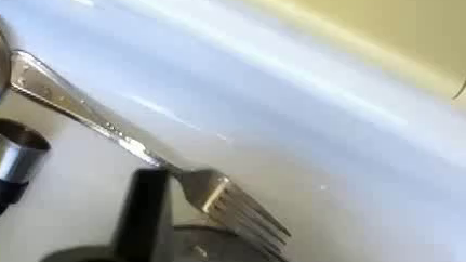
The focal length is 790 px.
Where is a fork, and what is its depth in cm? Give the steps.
Location: (213, 193)
Opposite edges: (12, 60), (285, 241)
Size in the image = √((285 − 12)² + (241 − 60)²) = 328 px
Physical size ≈ 20.7 cm
Depth = focal length × physical size ÷ size in the image = 790 × 20.7 ÷ 328 = 49.9 cm
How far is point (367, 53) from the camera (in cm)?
33.4
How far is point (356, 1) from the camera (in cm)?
32.5
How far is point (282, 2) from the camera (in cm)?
32.8
